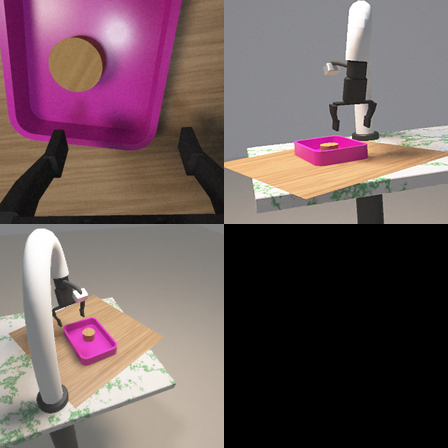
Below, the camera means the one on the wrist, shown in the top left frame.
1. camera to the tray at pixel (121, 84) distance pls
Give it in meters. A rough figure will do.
About 0.22m from the camera.
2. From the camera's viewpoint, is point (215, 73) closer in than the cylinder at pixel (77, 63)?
No
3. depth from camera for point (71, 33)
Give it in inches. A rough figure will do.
The camera is 8in from point (71, 33).
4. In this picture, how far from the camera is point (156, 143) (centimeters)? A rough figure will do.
Roughly 25cm.
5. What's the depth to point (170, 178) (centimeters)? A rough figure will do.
Maybe 27cm.
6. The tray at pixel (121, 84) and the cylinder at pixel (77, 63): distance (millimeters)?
About 56mm apart.
